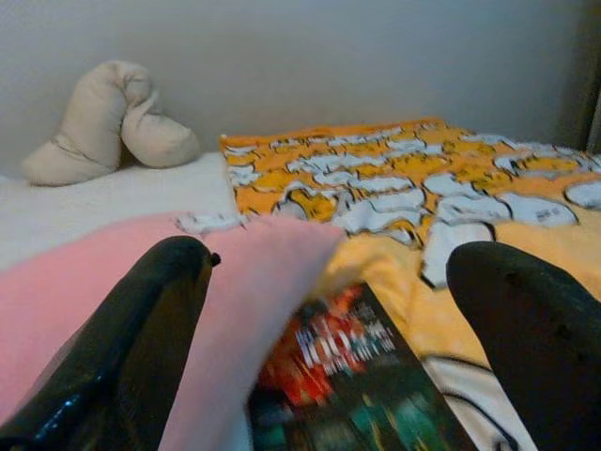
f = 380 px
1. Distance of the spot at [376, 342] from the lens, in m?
0.332
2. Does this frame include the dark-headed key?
nope
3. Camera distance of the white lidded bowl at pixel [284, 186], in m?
not found
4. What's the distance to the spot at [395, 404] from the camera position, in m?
0.279
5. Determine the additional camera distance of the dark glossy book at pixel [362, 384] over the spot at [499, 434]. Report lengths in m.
0.044
